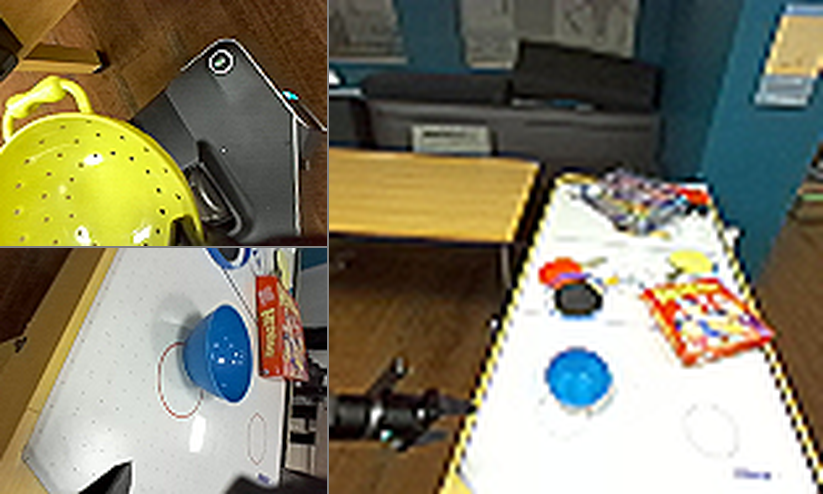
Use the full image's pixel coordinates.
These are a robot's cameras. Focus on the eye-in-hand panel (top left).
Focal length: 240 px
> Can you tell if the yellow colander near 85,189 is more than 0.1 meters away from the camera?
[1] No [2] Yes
2
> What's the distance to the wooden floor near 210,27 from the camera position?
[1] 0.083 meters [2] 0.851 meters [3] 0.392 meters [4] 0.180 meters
2
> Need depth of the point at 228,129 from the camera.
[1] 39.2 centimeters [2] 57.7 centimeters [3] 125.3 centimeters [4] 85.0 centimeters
2
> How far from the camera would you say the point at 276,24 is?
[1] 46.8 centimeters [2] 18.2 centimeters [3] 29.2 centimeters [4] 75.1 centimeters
4
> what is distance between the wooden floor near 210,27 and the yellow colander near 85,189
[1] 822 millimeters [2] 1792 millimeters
1
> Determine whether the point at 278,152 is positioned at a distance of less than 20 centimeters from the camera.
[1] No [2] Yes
1
